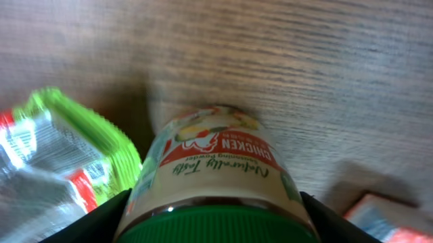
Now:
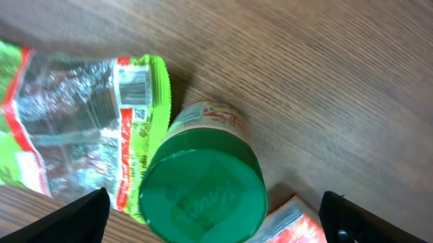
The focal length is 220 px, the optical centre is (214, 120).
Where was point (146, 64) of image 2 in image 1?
[43, 110]
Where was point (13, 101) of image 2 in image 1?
out of view
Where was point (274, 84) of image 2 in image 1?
[281, 46]
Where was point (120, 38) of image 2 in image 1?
[16, 71]
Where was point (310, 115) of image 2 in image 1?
[360, 72]
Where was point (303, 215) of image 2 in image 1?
[395, 229]
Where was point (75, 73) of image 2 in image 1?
out of view
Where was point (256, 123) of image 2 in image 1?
[273, 116]
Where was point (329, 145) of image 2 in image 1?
[404, 108]
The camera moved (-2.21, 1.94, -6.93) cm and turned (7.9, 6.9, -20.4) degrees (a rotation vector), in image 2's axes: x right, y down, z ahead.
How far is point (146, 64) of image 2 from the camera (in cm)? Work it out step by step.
Same point in image 1: (43, 110)
Lens distortion: small
Corrected for the turn = (43, 110) rotated by (-7.9, -6.9, 20.4) degrees = (11, 71)
Parallax in x = 11 - 146 = -135 px
Pixels from centre = 11 - 214 = -203 px
Depth = (focal length * move right - pixels from centre * move ahead) / parallax = (220 * (-2.21) - (-203) * (-6.93)) / (-135) = (-486.2 - 1406.79) / (-135) = -1892.99 / (-135) = 14.0 cm
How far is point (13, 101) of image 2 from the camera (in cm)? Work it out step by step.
Same point in image 1: out of view, so can't triangulate
Depth ≈ 14.9 cm
